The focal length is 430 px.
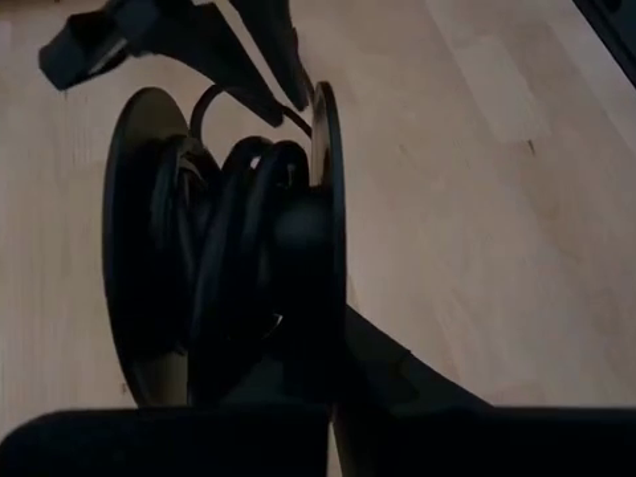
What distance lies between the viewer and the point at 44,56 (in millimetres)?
213

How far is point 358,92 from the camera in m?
0.329

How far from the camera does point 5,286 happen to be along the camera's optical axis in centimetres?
25.9

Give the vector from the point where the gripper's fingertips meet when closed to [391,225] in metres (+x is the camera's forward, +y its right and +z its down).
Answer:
(0.177, 0.046, -0.028)

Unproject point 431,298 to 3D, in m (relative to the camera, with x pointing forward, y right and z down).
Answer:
(0.269, 0.069, 0.037)

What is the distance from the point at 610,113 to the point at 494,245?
0.475 feet

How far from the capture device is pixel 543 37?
1.166 feet

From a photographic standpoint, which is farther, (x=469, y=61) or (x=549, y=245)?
(x=469, y=61)

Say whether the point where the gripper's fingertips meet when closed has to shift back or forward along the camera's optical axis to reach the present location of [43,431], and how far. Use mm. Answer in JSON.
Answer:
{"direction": "back", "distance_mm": 76}

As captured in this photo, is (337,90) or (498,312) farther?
(337,90)

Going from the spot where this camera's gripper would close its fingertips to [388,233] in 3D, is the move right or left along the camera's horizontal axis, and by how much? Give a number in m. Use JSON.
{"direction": "right", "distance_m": 0.044}

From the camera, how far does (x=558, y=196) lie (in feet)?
0.983

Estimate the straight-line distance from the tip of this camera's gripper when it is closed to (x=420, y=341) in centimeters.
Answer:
16.5

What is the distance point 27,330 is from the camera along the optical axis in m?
0.249

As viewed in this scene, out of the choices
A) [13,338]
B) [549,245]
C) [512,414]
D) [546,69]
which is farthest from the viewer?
[546,69]

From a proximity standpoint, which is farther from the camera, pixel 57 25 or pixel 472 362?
pixel 57 25

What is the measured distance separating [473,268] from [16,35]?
15.95 inches

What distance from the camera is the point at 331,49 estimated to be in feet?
1.132

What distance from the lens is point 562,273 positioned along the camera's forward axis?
27.9 centimetres

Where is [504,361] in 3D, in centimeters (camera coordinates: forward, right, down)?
(25.6, 10.7, 7.1)

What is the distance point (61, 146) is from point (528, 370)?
345 mm

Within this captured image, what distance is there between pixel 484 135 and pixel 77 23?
266 mm

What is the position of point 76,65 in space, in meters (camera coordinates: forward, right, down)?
(0.209, -0.124, -0.088)

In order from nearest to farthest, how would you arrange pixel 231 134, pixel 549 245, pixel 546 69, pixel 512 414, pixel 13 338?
pixel 512 414
pixel 13 338
pixel 549 245
pixel 231 134
pixel 546 69

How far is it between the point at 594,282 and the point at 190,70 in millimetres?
321

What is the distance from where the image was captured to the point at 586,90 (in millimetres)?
335

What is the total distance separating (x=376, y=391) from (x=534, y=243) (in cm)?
25.8
